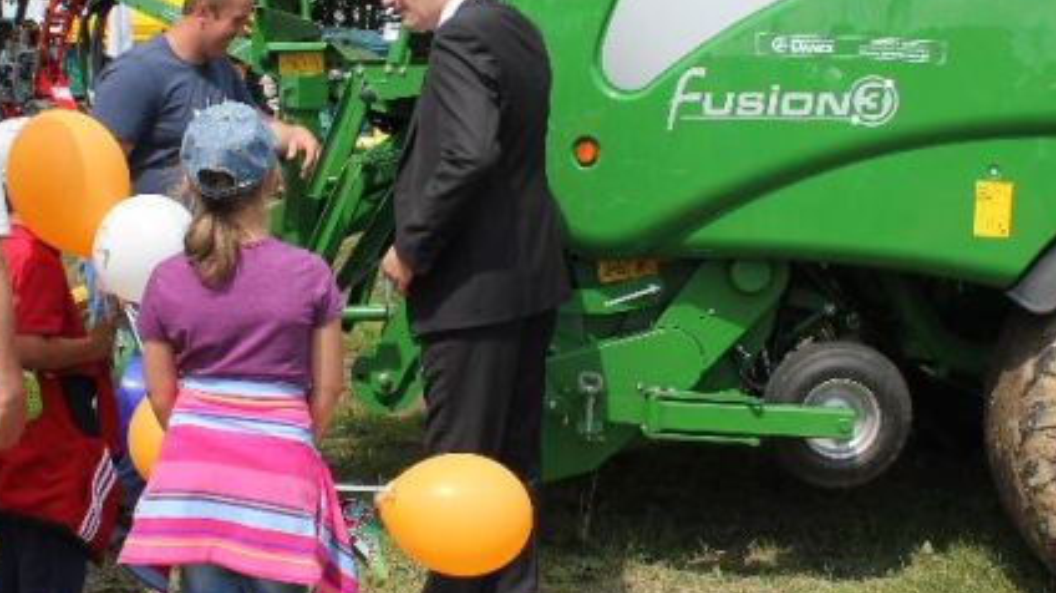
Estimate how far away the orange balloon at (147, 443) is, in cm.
345.5
